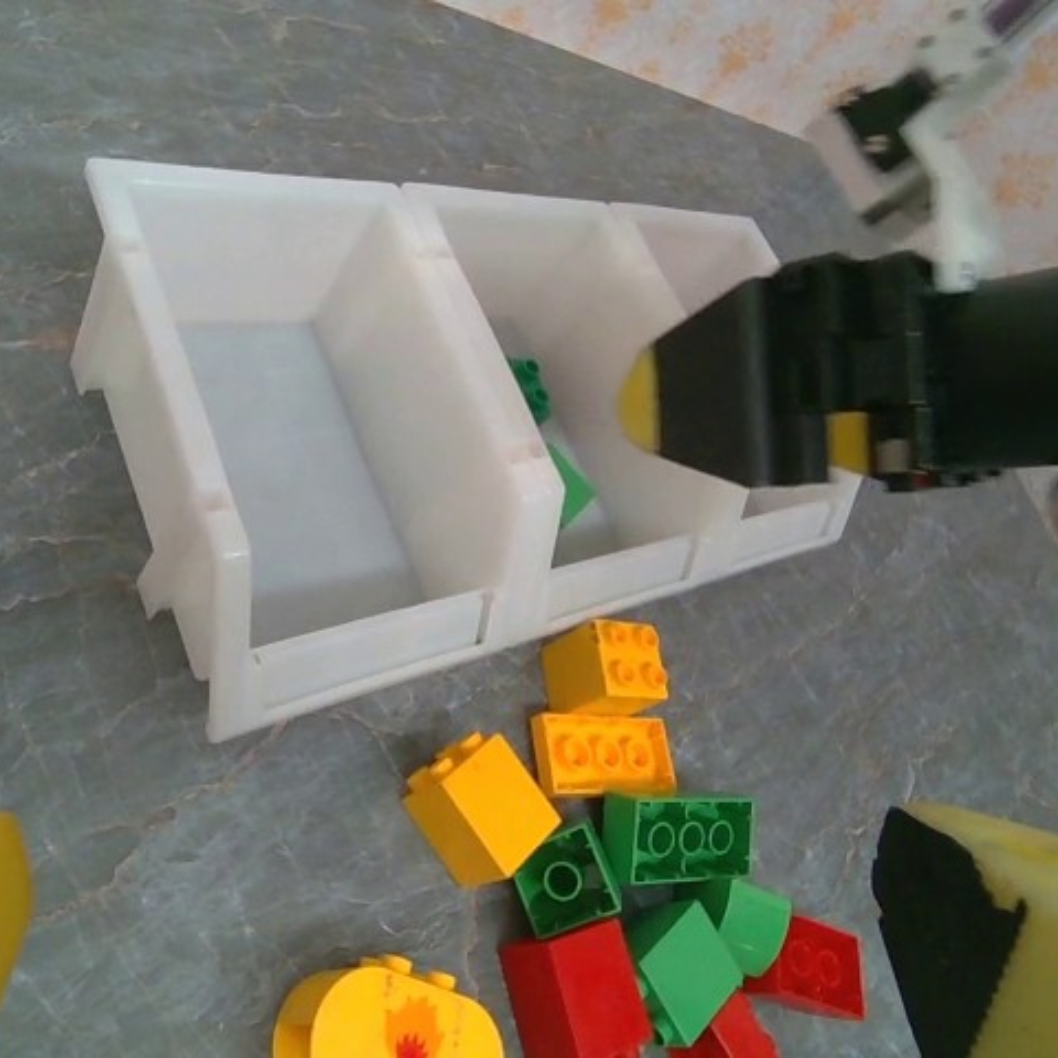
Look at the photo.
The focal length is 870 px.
Q1. Should a rope on the green lego at (x=688, y=970) be pulled rightwards to centre it in the frame?
A1. No.

Q2. After turning the printed photo 180 degrees, which side of the small orange-yellow rectangular plastic brick at (x=477, y=803) is the green lego at (x=688, y=970) on, right or left?
A2. Left.

Q3. Sorting the small orange-yellow rectangular plastic brick at (x=477, y=803) and the green lego at (x=688, y=970) by pixel row counted from the top, largest first, which ends up first in the list: the green lego at (x=688, y=970) or the small orange-yellow rectangular plastic brick at (x=477, y=803)?
A3. The green lego.

